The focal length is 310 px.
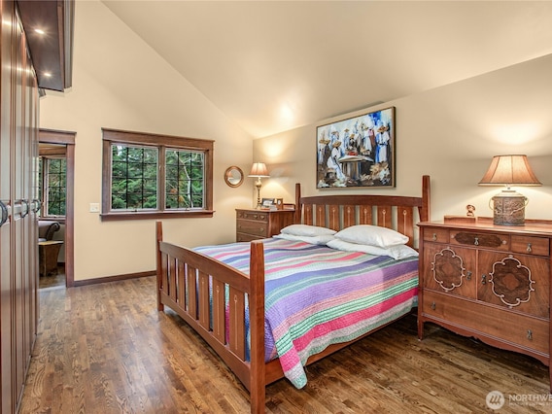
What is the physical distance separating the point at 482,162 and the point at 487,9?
3.88ft

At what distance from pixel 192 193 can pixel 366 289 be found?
352 cm

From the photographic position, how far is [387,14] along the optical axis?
2.61 m

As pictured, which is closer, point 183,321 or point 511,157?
point 511,157

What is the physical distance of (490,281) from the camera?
7.38 ft

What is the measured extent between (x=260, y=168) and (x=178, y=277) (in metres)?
2.65

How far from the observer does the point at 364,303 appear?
2339mm

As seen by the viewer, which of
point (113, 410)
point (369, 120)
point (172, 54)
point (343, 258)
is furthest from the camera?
point (172, 54)

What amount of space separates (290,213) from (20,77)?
357 cm

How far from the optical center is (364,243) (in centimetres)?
313

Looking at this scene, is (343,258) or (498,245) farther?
(343,258)

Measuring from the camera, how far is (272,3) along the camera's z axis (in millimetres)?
2978

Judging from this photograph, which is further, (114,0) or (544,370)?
(114,0)

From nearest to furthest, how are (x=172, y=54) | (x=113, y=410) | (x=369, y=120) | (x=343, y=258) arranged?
(x=113, y=410)
(x=343, y=258)
(x=369, y=120)
(x=172, y=54)

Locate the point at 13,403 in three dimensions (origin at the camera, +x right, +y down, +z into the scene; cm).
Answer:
(-130, 98, 150)

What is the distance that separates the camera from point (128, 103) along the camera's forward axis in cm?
437

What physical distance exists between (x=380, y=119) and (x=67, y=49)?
297 cm

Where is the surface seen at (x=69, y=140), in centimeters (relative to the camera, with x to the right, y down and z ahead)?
(-268, -86, 395)

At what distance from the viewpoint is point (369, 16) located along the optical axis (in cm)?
269

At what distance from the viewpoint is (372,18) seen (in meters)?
2.71

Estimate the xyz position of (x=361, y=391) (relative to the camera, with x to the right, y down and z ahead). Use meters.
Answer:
(0.52, 1.14, 1.95)

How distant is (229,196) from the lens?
5.43 meters

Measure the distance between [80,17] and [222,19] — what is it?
6.68 ft
